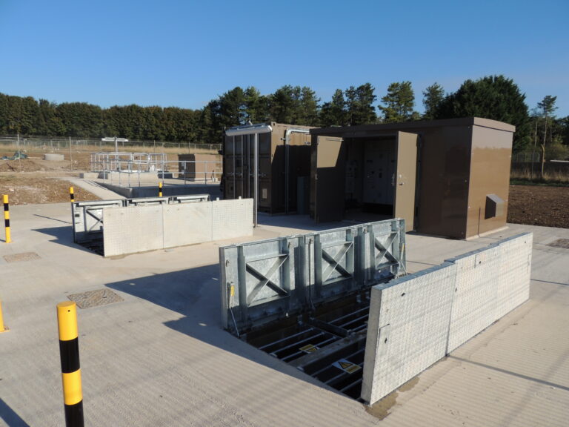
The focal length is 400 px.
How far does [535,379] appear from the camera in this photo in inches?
148

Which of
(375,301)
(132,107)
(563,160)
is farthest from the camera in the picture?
(132,107)

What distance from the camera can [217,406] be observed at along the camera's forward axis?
3256mm

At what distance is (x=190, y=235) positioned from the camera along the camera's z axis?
31.0ft

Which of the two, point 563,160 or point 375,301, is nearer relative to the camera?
point 375,301

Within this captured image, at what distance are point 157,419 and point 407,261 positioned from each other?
6.24m

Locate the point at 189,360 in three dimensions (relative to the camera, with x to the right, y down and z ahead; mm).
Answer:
(-950, 1468, 4023)

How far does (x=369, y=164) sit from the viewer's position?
47.6 feet

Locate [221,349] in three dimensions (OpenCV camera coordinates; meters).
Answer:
(-0.66, 1.44, 4.28)

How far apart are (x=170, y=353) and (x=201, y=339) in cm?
42

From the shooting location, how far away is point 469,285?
451 centimetres

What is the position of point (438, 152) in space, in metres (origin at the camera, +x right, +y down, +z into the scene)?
(4.16, -1.64, 10.84)

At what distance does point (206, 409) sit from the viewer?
10.5 feet

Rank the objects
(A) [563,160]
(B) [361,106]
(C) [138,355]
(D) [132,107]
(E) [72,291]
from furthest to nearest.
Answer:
(D) [132,107] > (B) [361,106] > (A) [563,160] > (E) [72,291] > (C) [138,355]

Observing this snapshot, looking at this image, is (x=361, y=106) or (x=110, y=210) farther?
(x=361, y=106)

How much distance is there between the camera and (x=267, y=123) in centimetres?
1354

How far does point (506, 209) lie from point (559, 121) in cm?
5388

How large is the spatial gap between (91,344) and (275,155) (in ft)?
36.5

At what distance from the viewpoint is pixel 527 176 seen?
34.0 m

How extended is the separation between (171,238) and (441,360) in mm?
6595

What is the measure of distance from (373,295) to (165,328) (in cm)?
272

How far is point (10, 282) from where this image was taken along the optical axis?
6.47 metres

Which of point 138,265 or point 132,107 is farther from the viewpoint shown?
point 132,107
